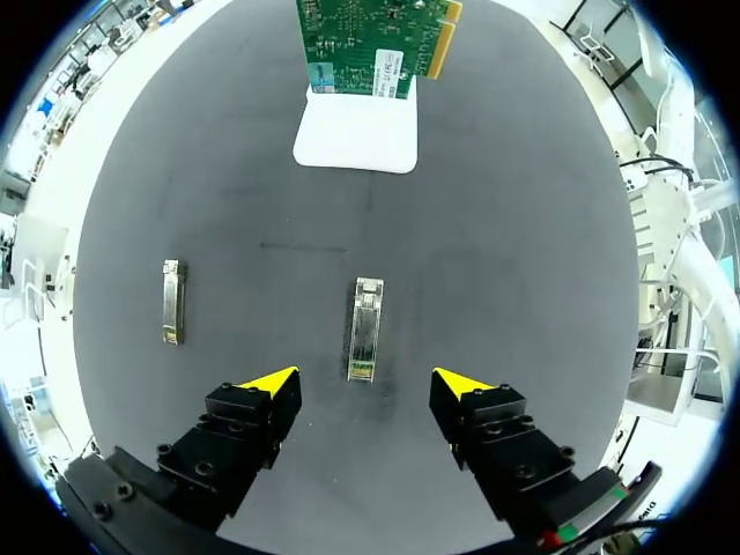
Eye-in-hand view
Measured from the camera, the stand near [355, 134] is 14.2 cm away.
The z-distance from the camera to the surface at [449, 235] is 14.5 cm.
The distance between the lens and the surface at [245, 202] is 13.9 cm.
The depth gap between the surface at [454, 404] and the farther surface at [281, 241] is 6.3 cm.
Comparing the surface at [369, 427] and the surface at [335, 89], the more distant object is the surface at [369, 427].
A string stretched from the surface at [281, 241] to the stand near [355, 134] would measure 8.6 cm.
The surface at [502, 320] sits 14.2 cm from the camera.
